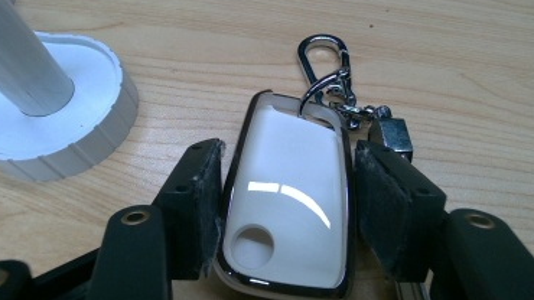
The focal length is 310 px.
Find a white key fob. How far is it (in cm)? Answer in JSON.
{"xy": [285, 261], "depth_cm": 8.7}
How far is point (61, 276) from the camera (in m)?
0.061
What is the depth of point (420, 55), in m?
0.142
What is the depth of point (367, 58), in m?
0.142
